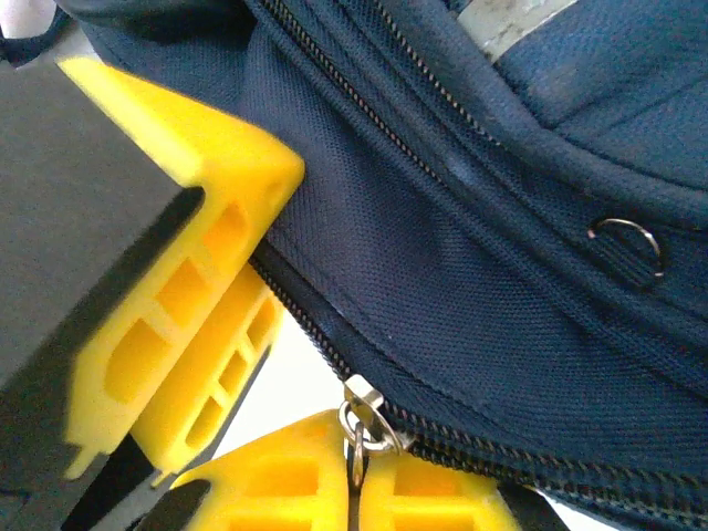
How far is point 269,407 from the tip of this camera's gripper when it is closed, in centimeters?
6.6

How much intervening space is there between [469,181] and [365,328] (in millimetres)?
32

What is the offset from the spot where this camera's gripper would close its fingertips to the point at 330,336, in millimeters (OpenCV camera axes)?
(-5, -25, -20)

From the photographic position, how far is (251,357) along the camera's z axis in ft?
0.30

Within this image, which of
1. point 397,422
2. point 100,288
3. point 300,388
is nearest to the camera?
point 100,288

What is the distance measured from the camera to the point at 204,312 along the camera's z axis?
2.58 inches

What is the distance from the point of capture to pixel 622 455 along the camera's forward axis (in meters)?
0.07

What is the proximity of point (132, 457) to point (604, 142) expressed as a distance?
9.2 centimetres

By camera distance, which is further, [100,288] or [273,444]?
[273,444]

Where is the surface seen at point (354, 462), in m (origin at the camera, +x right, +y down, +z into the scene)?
(0.000, 0.031, 0.070)

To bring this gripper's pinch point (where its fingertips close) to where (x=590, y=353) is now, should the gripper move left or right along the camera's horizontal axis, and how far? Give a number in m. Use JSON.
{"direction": "right", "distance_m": 0.040}

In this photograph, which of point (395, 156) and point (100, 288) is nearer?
point (100, 288)

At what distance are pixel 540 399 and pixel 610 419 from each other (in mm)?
11

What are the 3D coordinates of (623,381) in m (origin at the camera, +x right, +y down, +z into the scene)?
(0.045, 0.019, 0.072)

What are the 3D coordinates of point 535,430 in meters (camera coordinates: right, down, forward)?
(0.028, 0.025, 0.067)

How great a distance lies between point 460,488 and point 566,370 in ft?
0.09

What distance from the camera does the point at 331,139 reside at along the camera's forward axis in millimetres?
83

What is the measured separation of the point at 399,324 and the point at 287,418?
0.09 metres

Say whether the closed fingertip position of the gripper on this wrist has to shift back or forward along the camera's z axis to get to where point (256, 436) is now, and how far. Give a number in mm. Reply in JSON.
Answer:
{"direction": "forward", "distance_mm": 58}

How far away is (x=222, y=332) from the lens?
0.257 feet

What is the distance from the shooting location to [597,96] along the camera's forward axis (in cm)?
7.0

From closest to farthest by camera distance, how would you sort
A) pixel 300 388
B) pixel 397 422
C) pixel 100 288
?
pixel 100 288
pixel 397 422
pixel 300 388

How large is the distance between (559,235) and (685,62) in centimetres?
3.2

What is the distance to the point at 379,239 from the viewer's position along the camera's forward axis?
7.8 centimetres

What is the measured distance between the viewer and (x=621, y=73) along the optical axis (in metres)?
0.07

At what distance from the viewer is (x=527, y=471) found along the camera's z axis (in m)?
0.06

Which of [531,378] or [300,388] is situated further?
[300,388]
